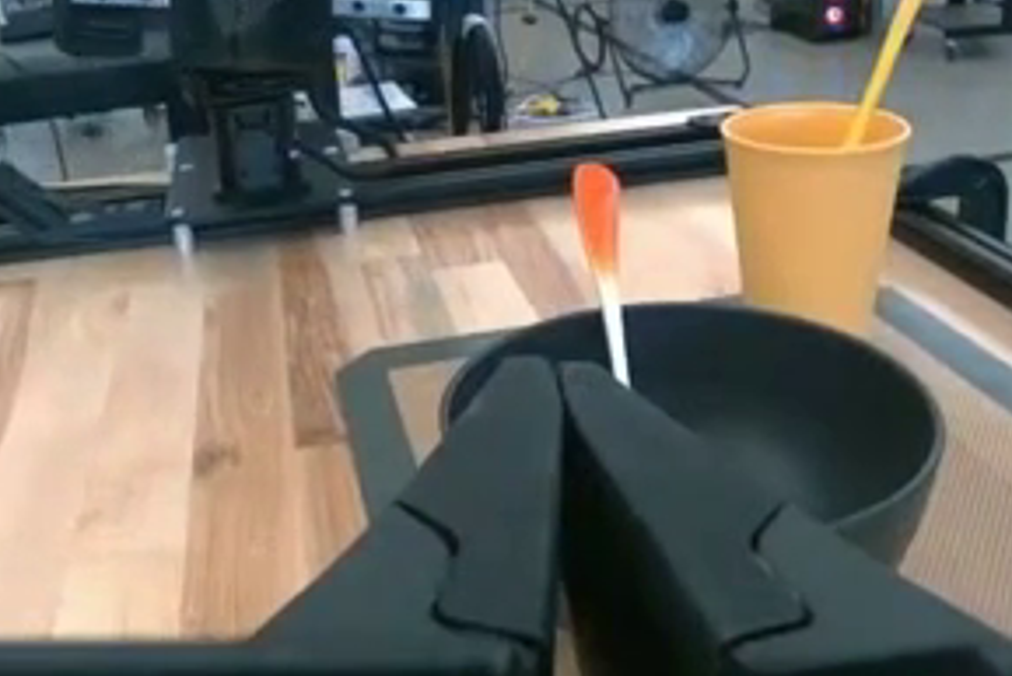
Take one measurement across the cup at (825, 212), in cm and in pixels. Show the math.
Real span ~ 6.9 cm
Edges: (730, 193), (888, 226)
Span in pixels = sqrt((888 - 730)**2 + (226 - 193)**2) = 161 px
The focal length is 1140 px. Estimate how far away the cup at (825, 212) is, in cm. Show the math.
Distance = focal length * real span / span in pixels = 1140 * 6.9 / 161 = 48.9 cm
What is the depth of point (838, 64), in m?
4.546
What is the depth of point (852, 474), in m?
0.355
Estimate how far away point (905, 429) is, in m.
0.336
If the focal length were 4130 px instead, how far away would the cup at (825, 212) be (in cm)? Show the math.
Distance = focal length * real span / span in pixels = 4130 * 6.9 / 161 = 177.0 cm
